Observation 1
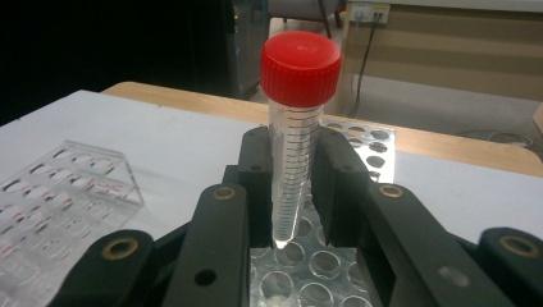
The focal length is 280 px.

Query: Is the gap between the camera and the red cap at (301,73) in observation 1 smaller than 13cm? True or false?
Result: True
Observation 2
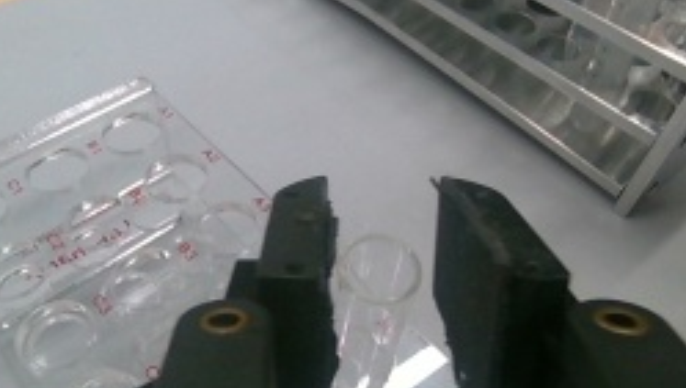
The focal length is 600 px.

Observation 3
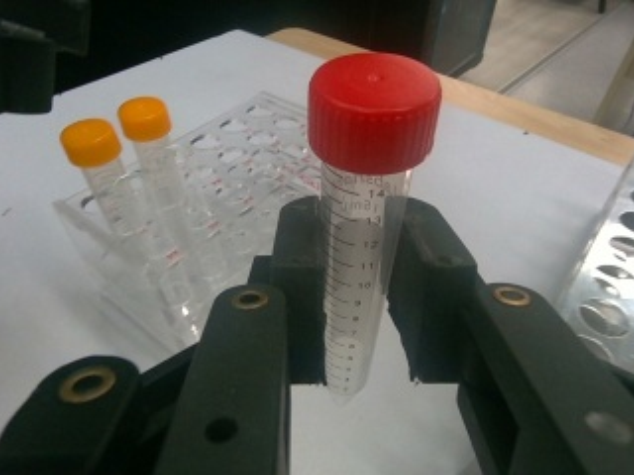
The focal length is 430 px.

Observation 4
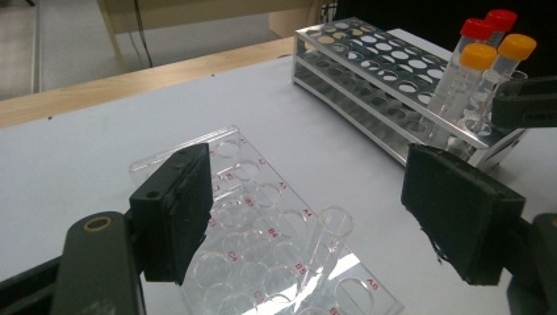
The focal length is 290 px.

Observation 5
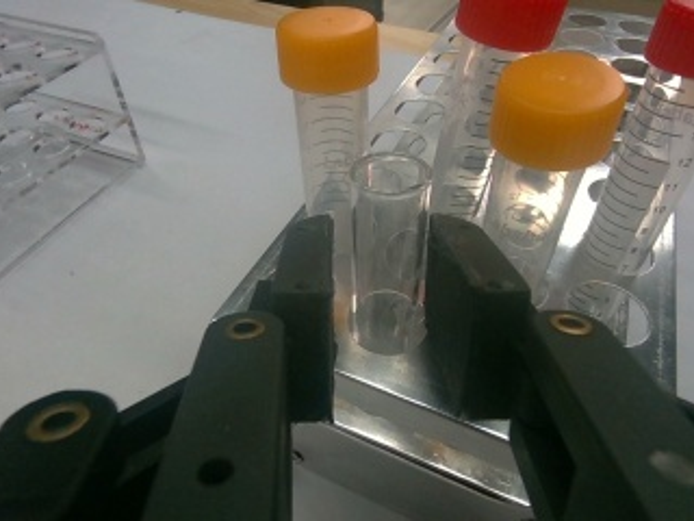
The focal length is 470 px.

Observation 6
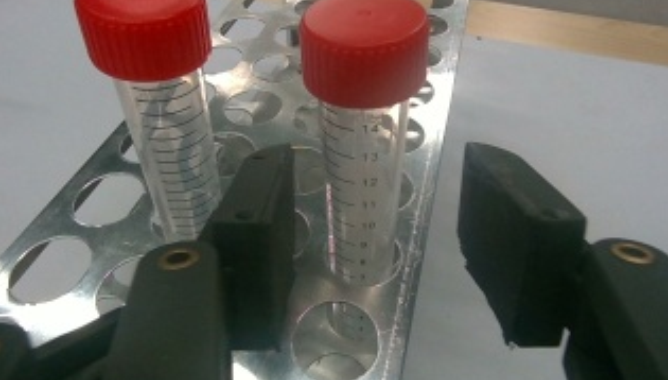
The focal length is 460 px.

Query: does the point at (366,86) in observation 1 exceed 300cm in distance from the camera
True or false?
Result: False
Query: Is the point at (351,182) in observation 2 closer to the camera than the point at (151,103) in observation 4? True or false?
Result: True
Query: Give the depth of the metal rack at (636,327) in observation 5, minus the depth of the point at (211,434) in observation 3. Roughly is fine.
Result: 6cm
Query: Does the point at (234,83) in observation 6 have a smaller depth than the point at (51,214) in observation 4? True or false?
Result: True
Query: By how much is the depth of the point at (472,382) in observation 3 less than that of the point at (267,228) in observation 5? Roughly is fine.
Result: 17cm
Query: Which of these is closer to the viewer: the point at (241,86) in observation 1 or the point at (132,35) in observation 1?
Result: The point at (132,35) in observation 1
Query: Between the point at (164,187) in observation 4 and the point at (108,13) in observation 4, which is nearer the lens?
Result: The point at (164,187) in observation 4
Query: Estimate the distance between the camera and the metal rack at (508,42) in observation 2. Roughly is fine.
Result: 26cm
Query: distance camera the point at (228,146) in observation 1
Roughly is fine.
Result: 40cm
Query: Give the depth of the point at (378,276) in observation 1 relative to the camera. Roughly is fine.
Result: 7cm
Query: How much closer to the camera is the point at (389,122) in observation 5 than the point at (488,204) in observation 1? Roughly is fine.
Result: 14cm
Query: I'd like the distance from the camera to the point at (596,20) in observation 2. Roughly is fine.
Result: 22cm
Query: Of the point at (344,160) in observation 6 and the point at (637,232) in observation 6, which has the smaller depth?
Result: The point at (344,160) in observation 6
